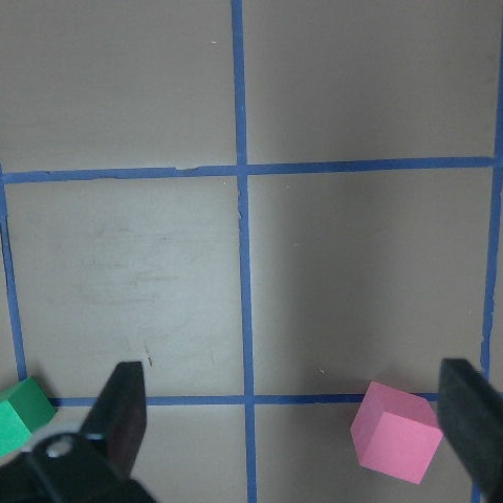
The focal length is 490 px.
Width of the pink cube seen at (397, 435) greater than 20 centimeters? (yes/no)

no

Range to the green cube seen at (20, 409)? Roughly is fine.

approx. 48 centimeters

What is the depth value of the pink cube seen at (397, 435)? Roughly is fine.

approx. 45 centimeters

